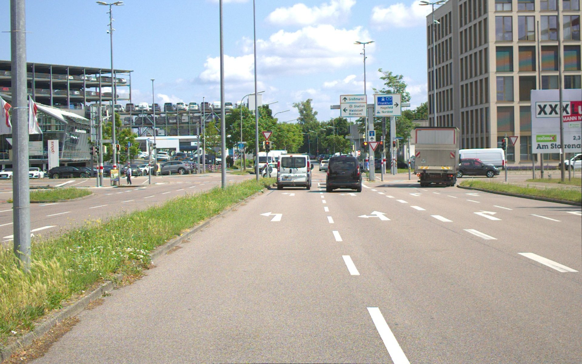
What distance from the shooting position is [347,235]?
2171 centimetres

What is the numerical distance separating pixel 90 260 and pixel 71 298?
2.94 metres

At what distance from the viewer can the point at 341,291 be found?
40.4 ft

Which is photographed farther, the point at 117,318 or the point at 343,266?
the point at 343,266

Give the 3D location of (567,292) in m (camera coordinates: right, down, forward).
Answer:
(3.26, 1.33, 12.19)

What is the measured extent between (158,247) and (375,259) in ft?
11.2

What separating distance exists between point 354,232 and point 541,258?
22.8 feet

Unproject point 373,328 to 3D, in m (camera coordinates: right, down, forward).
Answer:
(0.77, 1.36, 9.45)

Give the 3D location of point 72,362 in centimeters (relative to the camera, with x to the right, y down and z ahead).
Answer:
(-165, 139, 792)

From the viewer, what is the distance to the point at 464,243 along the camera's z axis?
1934 centimetres

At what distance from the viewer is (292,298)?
38.2 ft

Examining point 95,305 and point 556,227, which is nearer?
point 95,305

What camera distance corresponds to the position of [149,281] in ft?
43.8

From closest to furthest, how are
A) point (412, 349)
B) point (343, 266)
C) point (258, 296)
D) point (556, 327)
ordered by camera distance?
1. point (412, 349)
2. point (556, 327)
3. point (258, 296)
4. point (343, 266)

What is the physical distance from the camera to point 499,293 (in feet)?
39.7

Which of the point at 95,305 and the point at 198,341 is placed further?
the point at 95,305

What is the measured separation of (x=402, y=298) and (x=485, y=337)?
2.52 m

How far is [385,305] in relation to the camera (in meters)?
11.2

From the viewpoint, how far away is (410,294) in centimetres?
1207

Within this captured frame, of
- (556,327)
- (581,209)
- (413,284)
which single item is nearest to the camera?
(556,327)

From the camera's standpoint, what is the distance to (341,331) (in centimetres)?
940

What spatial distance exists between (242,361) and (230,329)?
4.93 ft

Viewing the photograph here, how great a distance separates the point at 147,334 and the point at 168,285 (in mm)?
3632
